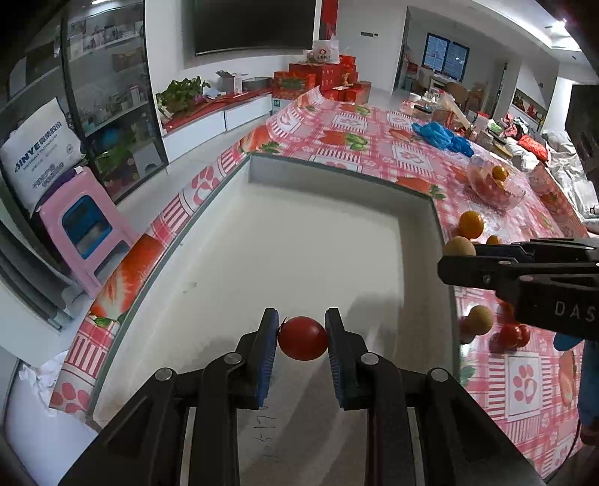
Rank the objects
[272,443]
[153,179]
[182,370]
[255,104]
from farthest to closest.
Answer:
[255,104] → [153,179] → [182,370] → [272,443]

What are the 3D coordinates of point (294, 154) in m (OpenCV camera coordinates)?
(-0.011, -0.150, 0.316)

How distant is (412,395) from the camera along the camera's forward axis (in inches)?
2.50

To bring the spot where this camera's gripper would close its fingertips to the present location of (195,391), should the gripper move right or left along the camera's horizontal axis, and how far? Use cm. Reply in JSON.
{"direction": "left", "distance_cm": 3.7}

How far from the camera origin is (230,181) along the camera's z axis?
216 millimetres

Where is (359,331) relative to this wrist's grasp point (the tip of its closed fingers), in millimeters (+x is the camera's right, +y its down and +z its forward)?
(41, 19, 24)

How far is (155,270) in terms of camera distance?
13.7 centimetres

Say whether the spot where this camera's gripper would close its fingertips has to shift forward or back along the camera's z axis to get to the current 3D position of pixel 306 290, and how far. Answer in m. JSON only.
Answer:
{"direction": "forward", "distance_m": 0.043}

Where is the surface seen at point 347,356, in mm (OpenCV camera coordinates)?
(18, 39, 83)

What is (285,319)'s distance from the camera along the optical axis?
15.7cm

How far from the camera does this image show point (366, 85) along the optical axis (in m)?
2.302

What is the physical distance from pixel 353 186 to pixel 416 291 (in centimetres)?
12.7

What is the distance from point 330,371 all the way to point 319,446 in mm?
51

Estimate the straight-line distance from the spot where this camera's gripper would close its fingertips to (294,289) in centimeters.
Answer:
4.4

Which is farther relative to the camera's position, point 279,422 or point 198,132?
point 198,132

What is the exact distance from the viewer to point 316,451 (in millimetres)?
100

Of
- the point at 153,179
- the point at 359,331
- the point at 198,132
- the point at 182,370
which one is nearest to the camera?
the point at 182,370

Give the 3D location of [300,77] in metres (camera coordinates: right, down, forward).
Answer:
(-0.012, -1.486, 1.497)

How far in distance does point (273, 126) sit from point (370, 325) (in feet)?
1.081

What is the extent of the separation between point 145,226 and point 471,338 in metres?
1.226

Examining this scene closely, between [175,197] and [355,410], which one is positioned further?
[175,197]

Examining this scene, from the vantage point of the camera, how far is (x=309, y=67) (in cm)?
156.8

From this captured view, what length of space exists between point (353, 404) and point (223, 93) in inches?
82.51

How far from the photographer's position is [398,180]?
0.968ft

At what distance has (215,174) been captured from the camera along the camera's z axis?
226 millimetres

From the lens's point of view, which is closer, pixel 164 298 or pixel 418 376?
pixel 418 376

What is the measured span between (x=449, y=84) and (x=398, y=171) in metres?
5.184
